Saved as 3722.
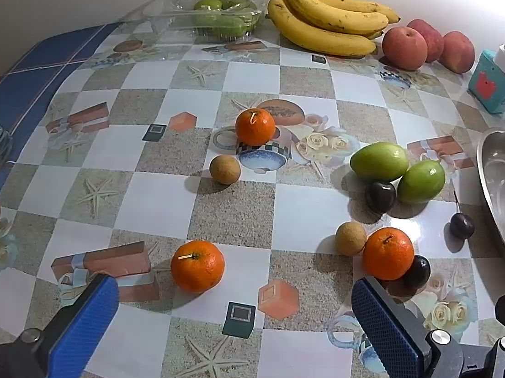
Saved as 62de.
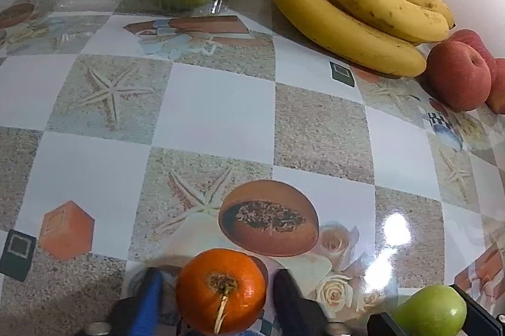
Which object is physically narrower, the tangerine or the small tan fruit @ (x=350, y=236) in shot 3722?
The small tan fruit.
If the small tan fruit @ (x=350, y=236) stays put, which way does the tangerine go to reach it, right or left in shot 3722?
Right.
